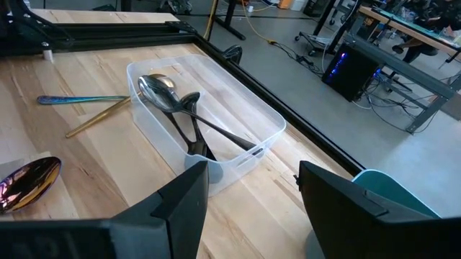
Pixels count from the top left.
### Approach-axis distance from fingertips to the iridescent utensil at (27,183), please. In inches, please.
3.6 inches or so.

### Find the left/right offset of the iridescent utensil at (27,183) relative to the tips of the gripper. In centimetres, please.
Around 20.7 centimetres left.

